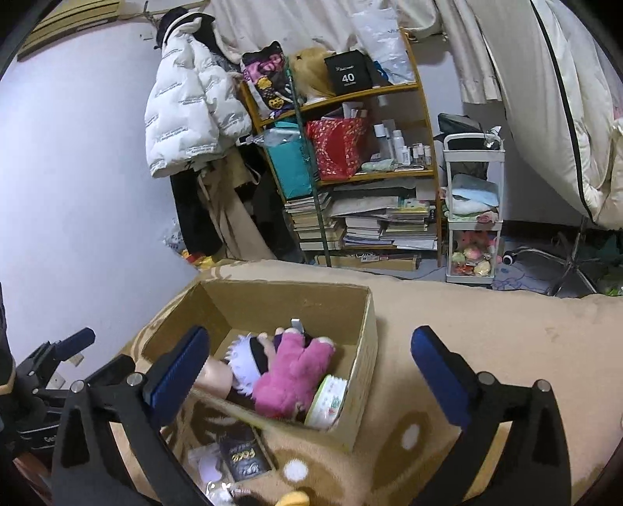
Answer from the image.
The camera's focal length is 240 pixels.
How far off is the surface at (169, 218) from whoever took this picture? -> Roughly 113.9 cm.
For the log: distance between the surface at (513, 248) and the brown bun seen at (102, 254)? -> I don't see a brown bun.
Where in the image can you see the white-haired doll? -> (245, 354)
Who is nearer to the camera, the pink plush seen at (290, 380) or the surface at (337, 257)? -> The pink plush seen at (290, 380) sits closer.
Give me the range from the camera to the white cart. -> It's about 62.2 cm away.
